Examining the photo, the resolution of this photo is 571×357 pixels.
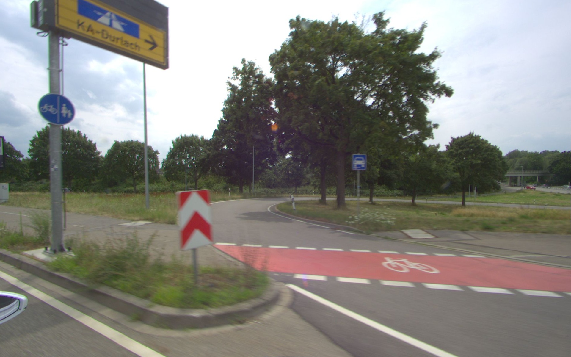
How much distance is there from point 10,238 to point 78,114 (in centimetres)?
344

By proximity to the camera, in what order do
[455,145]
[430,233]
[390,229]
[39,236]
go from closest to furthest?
1. [39,236]
2. [430,233]
3. [390,229]
4. [455,145]

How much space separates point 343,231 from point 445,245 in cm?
364

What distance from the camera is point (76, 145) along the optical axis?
5236 centimetres

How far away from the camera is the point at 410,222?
41.8 feet

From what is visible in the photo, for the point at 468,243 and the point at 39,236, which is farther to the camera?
the point at 468,243

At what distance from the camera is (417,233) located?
35.1 ft

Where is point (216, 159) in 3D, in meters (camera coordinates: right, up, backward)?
(-10.21, 3.49, -42.83)

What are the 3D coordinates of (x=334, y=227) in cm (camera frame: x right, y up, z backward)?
(210, -179, -1261)

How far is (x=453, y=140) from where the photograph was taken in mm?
56783

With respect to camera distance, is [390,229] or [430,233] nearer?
[430,233]

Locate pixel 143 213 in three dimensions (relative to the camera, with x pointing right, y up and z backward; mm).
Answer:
(-6256, -1224, -12798)

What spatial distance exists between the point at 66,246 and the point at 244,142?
38.2 meters

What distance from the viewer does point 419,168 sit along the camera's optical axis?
165 ft

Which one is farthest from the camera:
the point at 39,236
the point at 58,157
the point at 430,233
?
the point at 58,157

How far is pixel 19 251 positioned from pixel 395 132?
1525 cm

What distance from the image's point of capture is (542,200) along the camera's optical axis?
7826 centimetres

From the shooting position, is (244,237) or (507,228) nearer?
(244,237)

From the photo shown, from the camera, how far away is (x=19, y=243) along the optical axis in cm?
673

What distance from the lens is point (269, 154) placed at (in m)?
46.4

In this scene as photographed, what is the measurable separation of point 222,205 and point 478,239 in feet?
59.8

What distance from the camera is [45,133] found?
169 feet

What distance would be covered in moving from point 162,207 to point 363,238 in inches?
390
